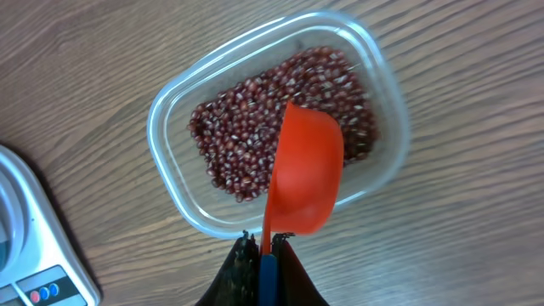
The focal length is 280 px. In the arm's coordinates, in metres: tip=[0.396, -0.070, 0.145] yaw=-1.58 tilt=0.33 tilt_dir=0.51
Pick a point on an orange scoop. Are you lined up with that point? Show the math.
Orange scoop: pixel (307, 173)
Spot straight below the gripper: (299, 166)
Error right in the image ≈ 0.013 m
Error up in the image ≈ 0.025 m, after correcting for the viewing angle (in raw pixels, the point is below the landing spot)
Image right, in the arm's axes = (cos(yaw), sin(yaw)) = (cos(-1.58), sin(-1.58)) = (-0.009, -1.000)
Image up, in the arm's axes = (-sin(yaw), cos(yaw)) = (1.000, -0.009)
Move = error right × image right + error up × image up = 0.013 × (-0.009, -1.000) + 0.025 × (1.000, -0.009) = (0.025, -0.013) m
Target = tip + move = (0.396, -0.070) + (0.025, -0.013) = (0.421, -0.083) m
Length of the move = √(0.025² + (-0.013)²) = 0.028 m
Lined up (within 0.02 m)? 0.028 ≥ 0.02, so no
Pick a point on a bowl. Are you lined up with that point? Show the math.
Bowl: pixel (265, 46)
Spot straight below the gripper: (299, 166)
Error right in the image ≈ -0.018 m
Error up in the image ≈ 0.089 m
Image right, in the arm's axes = (cos(yaw), sin(yaw)) = (cos(-1.58), sin(-1.58)) = (-0.009, -1.000)
Image up, in the arm's axes = (-sin(yaw), cos(yaw)) = (1.000, -0.009)
Move = error right × image right + error up × image up = -0.018 × (-0.009, -1.000) + 0.089 × (1.000, -0.009) = (0.089, 0.017) m
Target = tip + move = (0.396, -0.070) + (0.089, 0.017) = (0.485, -0.053) m
Length of the move = √(0.089² + 0.017²) = 0.091 m
Lined up (within 0.02 m)? 0.091 ≥ 0.02, so no
